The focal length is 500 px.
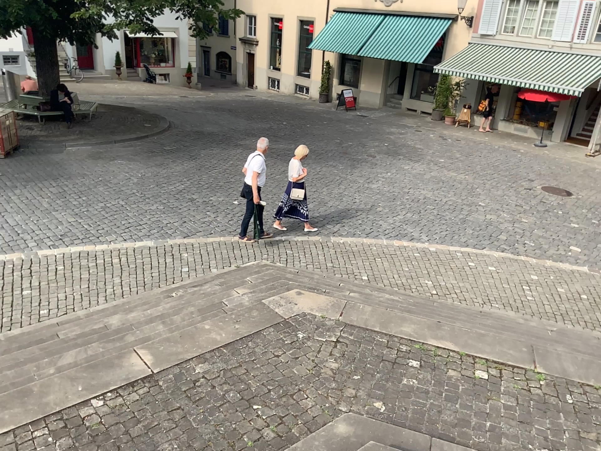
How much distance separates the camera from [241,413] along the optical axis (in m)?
3.17

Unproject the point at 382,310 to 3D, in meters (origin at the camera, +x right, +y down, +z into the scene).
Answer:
(0.78, 0.76, 4.48)

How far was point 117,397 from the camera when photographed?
329 cm

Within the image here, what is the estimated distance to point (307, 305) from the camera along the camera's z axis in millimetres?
4469

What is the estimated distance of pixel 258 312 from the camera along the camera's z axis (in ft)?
14.3

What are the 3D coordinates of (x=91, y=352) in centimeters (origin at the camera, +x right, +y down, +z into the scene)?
(-159, 98, 388)

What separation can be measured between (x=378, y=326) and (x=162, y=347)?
5.81 feet

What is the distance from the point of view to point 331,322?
4238 millimetres

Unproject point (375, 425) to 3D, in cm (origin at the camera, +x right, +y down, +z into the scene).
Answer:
(48, 119, 299)

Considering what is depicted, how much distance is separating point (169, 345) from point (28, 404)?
40.4 inches

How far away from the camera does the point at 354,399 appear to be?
336 centimetres

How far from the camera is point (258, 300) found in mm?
4578

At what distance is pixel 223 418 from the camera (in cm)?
312

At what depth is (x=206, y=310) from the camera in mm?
4504
